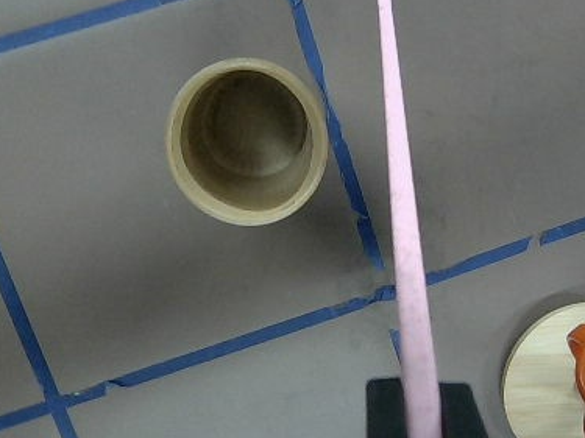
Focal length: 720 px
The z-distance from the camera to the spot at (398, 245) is 17.2 centimetres.
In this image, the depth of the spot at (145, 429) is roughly 53.5 centimetres.
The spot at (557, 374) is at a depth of 52.2 centimetres.
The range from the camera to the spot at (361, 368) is 53.0 centimetres.
